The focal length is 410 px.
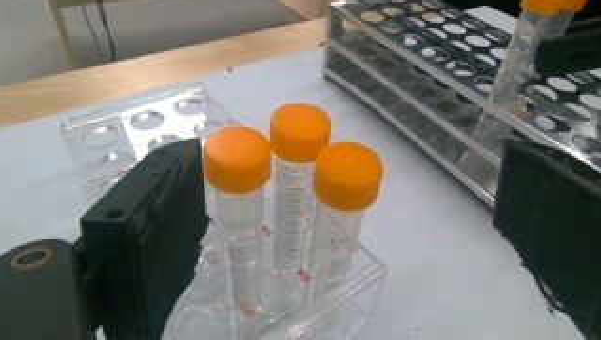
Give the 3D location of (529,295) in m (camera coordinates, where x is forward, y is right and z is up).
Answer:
(0.234, 0.131, -0.072)

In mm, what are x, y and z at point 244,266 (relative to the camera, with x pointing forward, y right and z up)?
(157, -21, -36)

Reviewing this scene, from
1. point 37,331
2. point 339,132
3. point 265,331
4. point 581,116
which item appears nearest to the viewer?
point 37,331

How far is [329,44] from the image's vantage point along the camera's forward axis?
36.3cm

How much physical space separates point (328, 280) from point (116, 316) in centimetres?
9.3

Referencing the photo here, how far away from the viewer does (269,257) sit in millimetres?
165

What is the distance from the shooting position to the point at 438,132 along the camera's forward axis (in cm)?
29.8

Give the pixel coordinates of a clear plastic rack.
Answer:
[134, 130]

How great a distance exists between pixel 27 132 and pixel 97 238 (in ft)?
0.994

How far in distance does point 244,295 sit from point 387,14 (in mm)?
270

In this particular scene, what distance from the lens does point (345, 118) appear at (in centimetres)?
34.8

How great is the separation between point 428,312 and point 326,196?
0.136 m

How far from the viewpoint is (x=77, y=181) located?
0.278 meters

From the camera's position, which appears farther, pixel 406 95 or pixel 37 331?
pixel 406 95

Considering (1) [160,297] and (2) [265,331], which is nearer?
(1) [160,297]

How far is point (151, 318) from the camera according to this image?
0.237 ft

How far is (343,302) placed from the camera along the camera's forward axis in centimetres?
14.9

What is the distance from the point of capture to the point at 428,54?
0.957ft
